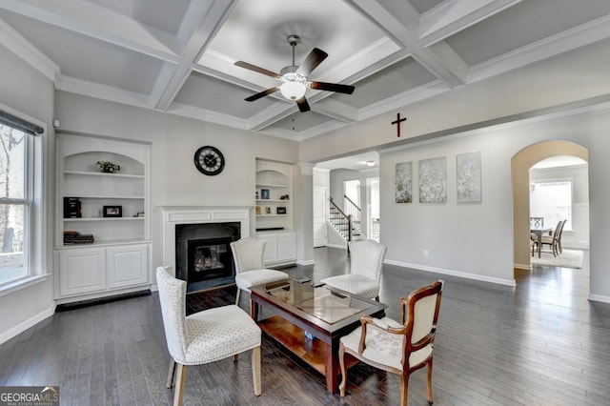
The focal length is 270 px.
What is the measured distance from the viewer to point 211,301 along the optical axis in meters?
4.09

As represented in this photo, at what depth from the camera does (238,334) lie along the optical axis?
1.98 meters

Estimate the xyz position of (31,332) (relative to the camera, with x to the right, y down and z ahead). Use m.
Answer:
(-3.06, 1.45, 2.98)

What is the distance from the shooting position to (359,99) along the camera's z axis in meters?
4.26

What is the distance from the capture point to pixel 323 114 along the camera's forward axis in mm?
4750

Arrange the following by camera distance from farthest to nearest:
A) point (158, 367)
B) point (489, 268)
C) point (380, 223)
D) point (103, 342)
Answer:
1. point (380, 223)
2. point (489, 268)
3. point (103, 342)
4. point (158, 367)

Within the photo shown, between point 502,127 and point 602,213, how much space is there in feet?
6.45

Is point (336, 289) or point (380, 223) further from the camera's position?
point (380, 223)

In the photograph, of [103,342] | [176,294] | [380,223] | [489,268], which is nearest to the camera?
[176,294]

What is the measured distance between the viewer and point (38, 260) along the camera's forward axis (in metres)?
3.25

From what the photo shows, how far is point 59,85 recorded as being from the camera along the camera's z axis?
11.9ft

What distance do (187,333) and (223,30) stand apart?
2823mm

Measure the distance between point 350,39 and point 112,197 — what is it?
4188 millimetres

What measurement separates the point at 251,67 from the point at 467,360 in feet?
11.2

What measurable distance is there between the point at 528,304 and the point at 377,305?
2807mm

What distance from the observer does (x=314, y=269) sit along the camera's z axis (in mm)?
6090

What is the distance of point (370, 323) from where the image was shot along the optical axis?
6.15 ft

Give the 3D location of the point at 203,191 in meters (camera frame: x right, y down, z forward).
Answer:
(-1.90, -0.22, 4.98)

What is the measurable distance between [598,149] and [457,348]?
12.7 ft

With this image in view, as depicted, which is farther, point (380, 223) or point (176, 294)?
point (380, 223)

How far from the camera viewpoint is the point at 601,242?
3.89 metres

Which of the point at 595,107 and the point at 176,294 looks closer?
the point at 176,294

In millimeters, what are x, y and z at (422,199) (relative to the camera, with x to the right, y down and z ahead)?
(2620, -74, 5914)
